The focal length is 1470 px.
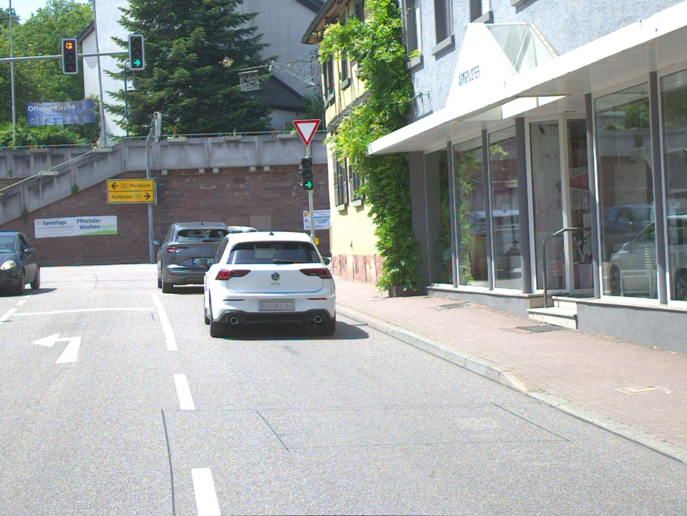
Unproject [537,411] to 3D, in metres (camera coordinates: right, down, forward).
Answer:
(1.62, 1.27, 12.32)

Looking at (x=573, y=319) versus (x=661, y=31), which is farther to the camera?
(x=573, y=319)

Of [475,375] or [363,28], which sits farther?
[363,28]

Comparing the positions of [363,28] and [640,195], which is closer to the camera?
[640,195]

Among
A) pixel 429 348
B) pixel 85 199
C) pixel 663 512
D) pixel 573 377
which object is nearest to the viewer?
pixel 663 512

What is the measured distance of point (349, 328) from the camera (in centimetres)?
2022

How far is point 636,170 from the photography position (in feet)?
57.2

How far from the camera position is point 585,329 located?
18.1m

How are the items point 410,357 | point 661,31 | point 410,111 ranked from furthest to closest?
1. point 410,111
2. point 410,357
3. point 661,31

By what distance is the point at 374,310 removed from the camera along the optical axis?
2414 cm

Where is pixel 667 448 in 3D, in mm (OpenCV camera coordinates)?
(2187, 1274, 9959)

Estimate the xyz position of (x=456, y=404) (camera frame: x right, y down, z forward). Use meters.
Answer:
(0.98, 1.25, 12.71)

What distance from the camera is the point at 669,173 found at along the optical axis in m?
15.3

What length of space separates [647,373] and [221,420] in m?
4.32

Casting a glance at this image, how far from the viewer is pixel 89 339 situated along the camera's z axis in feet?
66.0

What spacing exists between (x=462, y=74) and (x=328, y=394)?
11.0m

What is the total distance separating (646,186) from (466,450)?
8010mm

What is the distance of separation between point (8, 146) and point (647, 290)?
185ft

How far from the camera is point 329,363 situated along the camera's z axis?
54.1 feet

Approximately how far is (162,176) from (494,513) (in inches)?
2200

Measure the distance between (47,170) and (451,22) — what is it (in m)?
43.9

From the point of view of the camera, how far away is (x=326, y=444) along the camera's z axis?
34.2ft

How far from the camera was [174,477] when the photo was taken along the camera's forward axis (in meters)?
9.09
